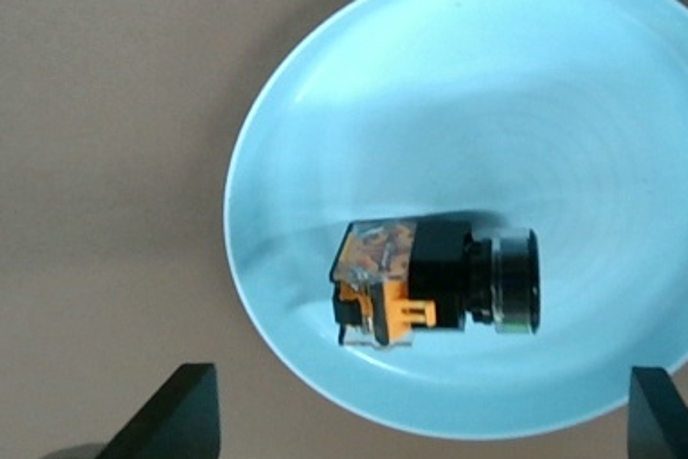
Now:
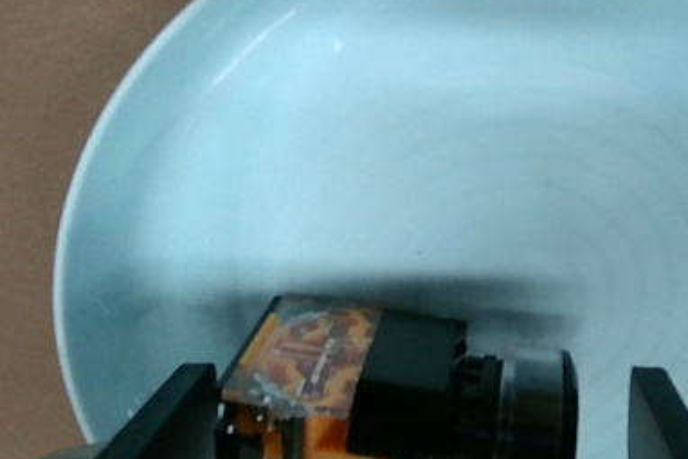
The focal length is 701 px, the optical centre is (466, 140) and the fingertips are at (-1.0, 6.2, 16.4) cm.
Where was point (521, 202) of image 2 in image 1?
[494, 144]
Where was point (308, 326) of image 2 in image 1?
[373, 237]
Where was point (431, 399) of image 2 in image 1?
[453, 265]
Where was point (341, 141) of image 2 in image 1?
[376, 123]
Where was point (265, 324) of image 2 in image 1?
[348, 239]
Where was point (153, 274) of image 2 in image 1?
[275, 220]
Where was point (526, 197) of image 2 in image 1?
[496, 140]
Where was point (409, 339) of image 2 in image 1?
[435, 235]
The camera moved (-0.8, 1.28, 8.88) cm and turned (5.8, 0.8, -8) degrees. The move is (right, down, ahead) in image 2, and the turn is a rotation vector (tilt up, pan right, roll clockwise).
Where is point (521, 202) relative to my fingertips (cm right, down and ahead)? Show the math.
Match in image 1: (494, 144)
Lens distortion: small
With the camera's turn undone = (494, 144) rotated by (-5.8, -0.8, 8) degrees = (479, 218)
Disparity in x = 479 − 521 = -42 px
Pixels from centre = 479 − 466 = 13 px
Depth = (focal length × move right − pixels from centre × move ahead) / disparity = (701 × (-0.8) − 13 × 8.88) / (-42) = (-560.8 − 115.44) / (-42) = -676.24 / (-42) = 16.1 cm
Right of the camera = (x − centre x) × depth / focal length = (521 − 466) × 16.1 / 701 = 1.3 cm
Down from the camera = (y − centre y) × depth / focal length = (202 − 140) × 16.1 / 701 = 1.4 cm
From the fingertips = (right, down, depth) − fingertips = (1.3, 1.4, 16.1) − (-1.0, 6.2, 16.4) = (2.3, -4.8, -0.3) cm
If I closed now, would that point be between the fingertips? no
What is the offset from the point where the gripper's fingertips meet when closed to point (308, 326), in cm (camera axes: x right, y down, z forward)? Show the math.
Match in image 1: (373, 237)
Lens distortion: small
With the camera's turn undone = (373, 237) rotated by (-5.8, -0.8, 8) degrees = (343, 296)
Disparity in x = 343 − 308 = 35 px
Pixels from centre = 343 − 466 = -123 px
Depth = (focal length × move right − pixels from centre × move ahead) / disparity = (701 × (-0.8) − (-123) × 8.88) / 35 = (-560.8 − (-1092.24)) / 35 = 531.44 / 35 = 15.2 cm
Right of the camera = (x − centre x) × depth / focal length = (308 − 466) × 15.2 / 701 = -3.4 cm
Down from the camera = (y − centre y) × depth / focal length = (326 − 140) × 15.2 / 701 = 4.0 cm
From the fingertips = (right, down, depth) − fingertips = (-3.4, 4.0, 15.2) − (-1.0, 6.2, 16.4) = (-2.4, -2.2, -1.2) cm
If I closed now, would that point be between the fingertips? no
